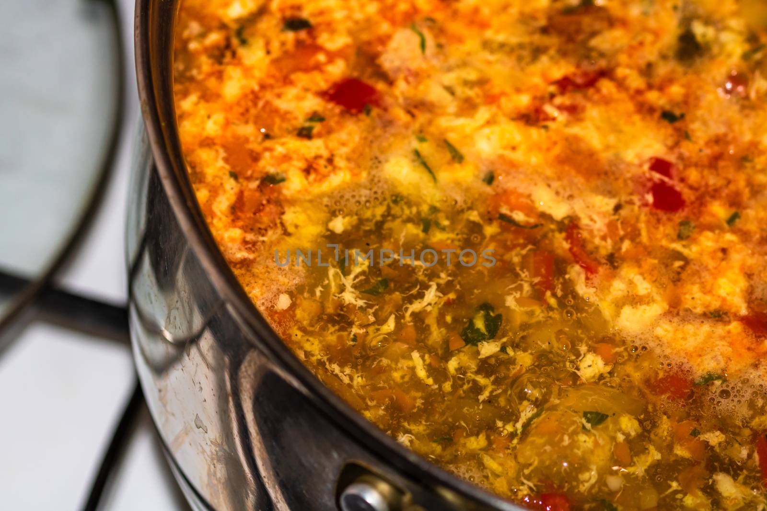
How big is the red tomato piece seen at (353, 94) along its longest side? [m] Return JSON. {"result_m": 0.014}
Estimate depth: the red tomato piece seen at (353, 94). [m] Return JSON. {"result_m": 0.327}
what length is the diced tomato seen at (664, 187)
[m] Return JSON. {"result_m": 0.015}
